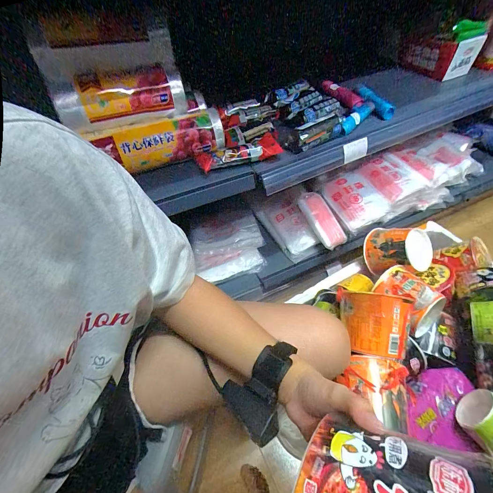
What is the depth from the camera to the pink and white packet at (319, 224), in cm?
87.1
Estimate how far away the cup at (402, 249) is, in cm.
68.5
